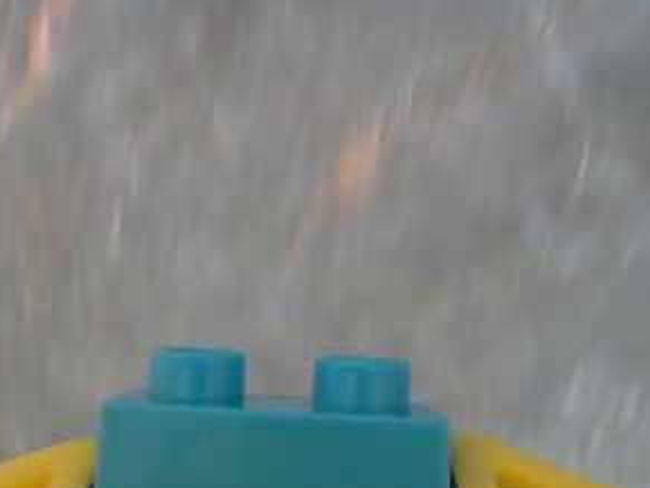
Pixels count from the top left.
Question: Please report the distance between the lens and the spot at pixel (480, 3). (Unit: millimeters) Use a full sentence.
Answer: The distance between the lens and the spot at pixel (480, 3) is 236 millimeters.

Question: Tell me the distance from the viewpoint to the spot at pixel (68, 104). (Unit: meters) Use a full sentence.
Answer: Seen from the camera, the spot at pixel (68, 104) lies at a depth of 0.278 meters.

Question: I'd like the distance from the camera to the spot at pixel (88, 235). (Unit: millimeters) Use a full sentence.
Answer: Measured from the camera, the spot at pixel (88, 235) is 283 millimeters away.

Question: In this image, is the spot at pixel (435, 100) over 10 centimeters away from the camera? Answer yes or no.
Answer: Yes

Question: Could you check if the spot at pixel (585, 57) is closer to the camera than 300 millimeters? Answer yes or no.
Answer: Yes

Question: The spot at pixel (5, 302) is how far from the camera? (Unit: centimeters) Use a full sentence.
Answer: From where the picture was taken, the spot at pixel (5, 302) is about 29.7 centimeters away.

